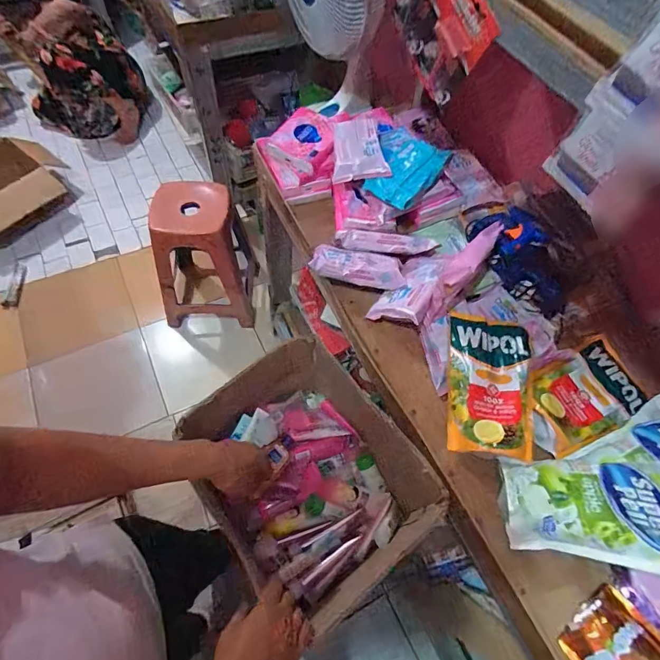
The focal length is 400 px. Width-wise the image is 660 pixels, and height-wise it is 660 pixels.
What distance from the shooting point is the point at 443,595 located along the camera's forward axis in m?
1.132

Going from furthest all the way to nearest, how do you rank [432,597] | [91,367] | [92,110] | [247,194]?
[92,110]
[247,194]
[91,367]
[432,597]

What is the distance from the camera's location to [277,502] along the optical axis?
0.763 m

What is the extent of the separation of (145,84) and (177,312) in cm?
130.1

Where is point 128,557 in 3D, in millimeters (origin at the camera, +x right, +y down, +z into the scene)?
(-263, 296, 523)

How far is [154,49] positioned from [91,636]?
85.71 inches

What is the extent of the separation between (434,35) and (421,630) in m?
1.364

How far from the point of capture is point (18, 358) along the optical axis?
160.7cm

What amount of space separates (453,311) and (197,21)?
1227 millimetres

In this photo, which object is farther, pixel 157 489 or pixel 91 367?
pixel 91 367

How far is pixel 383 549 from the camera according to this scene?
0.754 metres

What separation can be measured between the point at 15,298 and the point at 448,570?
177.4 centimetres

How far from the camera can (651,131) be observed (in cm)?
34.7

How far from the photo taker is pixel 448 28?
0.530 meters

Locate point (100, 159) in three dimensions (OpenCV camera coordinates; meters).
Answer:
(-1.102, -0.816, 1.925)

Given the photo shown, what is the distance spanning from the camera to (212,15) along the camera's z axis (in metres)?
1.203

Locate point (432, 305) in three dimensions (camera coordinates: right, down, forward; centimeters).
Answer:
(16.9, -4.0, 66.4)

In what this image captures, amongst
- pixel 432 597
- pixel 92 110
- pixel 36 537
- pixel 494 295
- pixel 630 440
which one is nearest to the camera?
pixel 36 537

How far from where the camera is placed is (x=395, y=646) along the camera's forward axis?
3.643 ft

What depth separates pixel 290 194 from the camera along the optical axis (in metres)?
0.825

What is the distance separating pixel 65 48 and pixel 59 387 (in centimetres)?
139.8

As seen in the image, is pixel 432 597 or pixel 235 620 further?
pixel 432 597

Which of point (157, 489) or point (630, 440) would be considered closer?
point (630, 440)
